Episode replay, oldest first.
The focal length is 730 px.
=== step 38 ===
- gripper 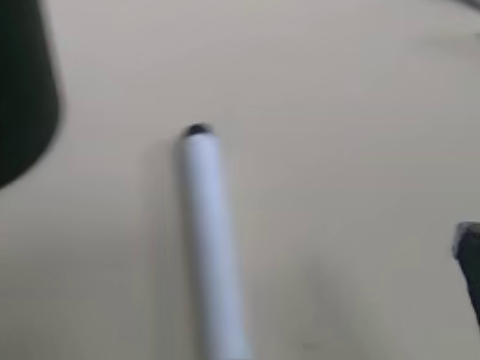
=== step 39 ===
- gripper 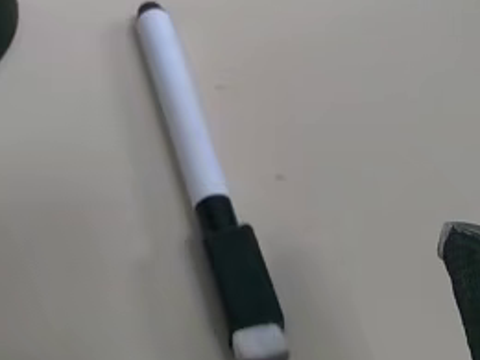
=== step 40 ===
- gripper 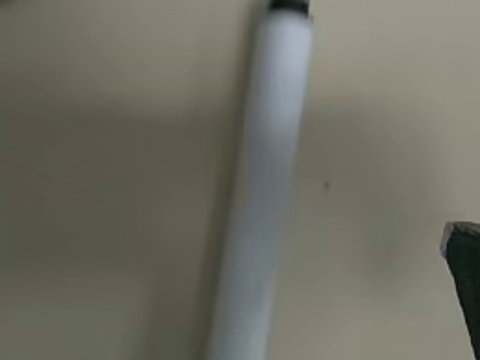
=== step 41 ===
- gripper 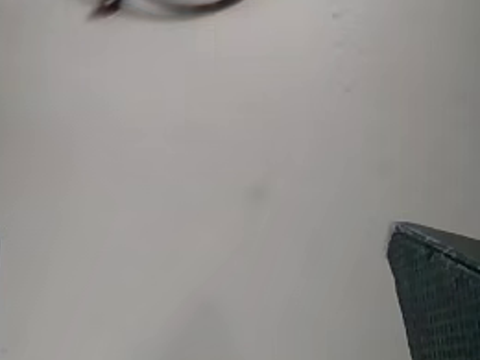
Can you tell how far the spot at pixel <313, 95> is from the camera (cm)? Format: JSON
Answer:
{"answer_cm": 17.3}
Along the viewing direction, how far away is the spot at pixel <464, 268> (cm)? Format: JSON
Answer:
{"answer_cm": 8.6}
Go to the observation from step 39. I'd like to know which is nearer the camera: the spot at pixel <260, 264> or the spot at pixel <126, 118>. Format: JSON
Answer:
{"answer": "spot at pixel <260, 264>"}
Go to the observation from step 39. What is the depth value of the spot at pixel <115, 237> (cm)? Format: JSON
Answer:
{"answer_cm": 16.7}
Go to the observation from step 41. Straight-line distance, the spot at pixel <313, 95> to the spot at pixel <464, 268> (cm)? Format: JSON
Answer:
{"answer_cm": 9.2}
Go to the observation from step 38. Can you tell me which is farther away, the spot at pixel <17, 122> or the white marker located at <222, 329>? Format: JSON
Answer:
{"answer": "spot at pixel <17, 122>"}
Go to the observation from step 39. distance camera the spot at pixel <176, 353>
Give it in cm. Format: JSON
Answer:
{"answer_cm": 15.1}
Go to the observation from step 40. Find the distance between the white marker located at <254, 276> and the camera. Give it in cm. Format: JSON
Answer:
{"answer_cm": 12.5}
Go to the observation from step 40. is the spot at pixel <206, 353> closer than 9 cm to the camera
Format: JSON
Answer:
{"answer": false}
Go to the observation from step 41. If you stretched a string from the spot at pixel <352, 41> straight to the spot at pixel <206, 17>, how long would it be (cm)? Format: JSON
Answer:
{"answer_cm": 3.6}
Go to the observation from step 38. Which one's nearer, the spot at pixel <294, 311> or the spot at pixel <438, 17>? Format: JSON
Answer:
{"answer": "spot at pixel <294, 311>"}
